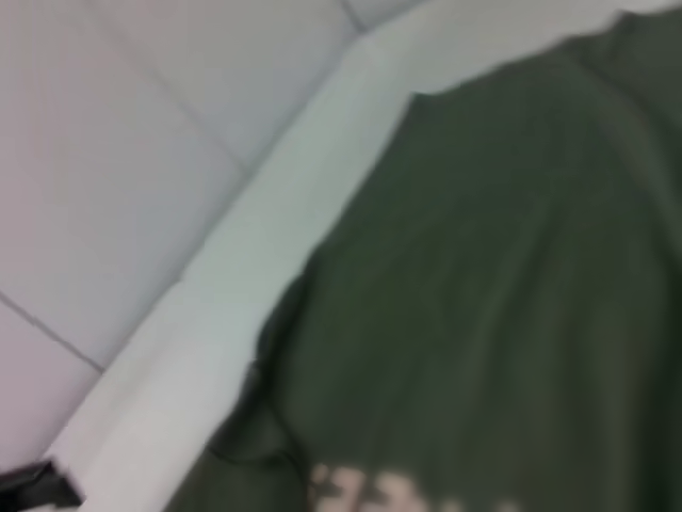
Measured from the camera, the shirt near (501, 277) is 45.8 cm away.
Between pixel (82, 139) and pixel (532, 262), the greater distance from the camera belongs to pixel (82, 139).
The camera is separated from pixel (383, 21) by 118.4 cm.
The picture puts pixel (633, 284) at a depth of 37.6 cm.
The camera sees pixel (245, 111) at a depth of 107.5 cm.
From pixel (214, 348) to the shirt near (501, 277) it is 36.3 cm.
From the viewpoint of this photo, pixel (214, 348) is 70.4 cm away.
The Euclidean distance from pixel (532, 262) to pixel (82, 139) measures 69.0 cm.
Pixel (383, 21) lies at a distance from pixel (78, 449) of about 86.8 cm.
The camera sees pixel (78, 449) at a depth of 76.8 cm.
